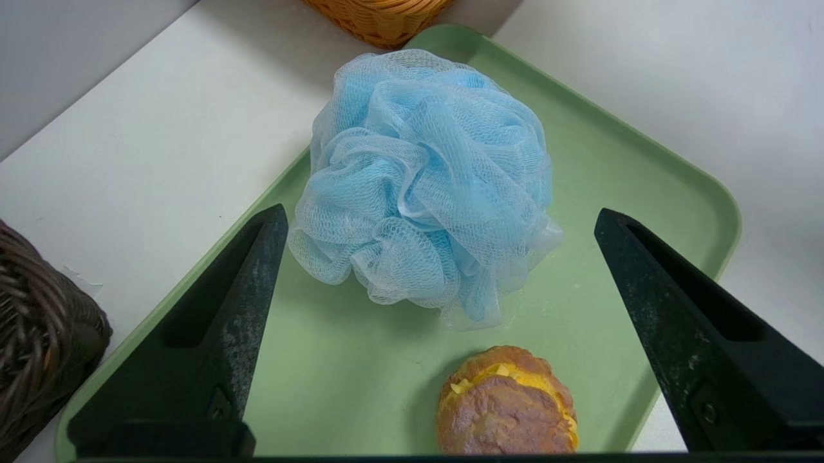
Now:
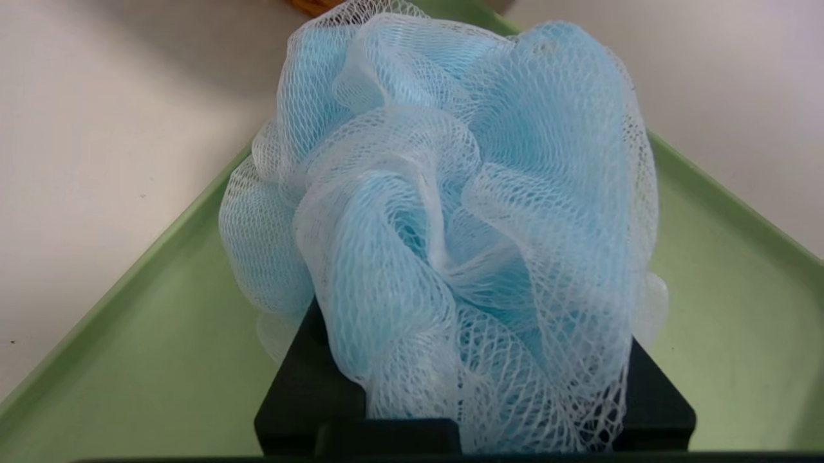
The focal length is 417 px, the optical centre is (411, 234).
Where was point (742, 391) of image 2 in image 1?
hidden
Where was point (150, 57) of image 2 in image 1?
[283, 75]
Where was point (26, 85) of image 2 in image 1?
[221, 93]
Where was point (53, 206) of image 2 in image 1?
[235, 153]
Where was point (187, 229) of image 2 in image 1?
[306, 162]
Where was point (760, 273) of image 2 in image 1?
[671, 188]
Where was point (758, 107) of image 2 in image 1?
[672, 85]
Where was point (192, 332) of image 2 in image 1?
hidden
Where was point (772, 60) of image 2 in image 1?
[682, 55]
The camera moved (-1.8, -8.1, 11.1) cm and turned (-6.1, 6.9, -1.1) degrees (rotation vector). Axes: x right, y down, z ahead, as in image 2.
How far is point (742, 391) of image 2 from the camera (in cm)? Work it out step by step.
Same point in image 1: hidden, so can't triangulate
Depth by eye ~ 18.4 cm
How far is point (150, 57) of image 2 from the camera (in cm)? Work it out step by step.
Same point in image 1: (283, 75)
Lens distortion: small
Without the rotation = (283, 75) rotated by (6.1, -6.9, 1.1) degrees = (221, 9)
Shift in x = 221 - 150 = 71 px
Pixels from centre = 221 - 411 = -190 px
Depth = (focal length * move right - pixels from centre * move ahead) / shift = (417 * (-1.8) - (-190) * 11.1) / 71 = (-750.6 - (-2109)) / 71 = 1358.4 / 71 = 19.1 cm
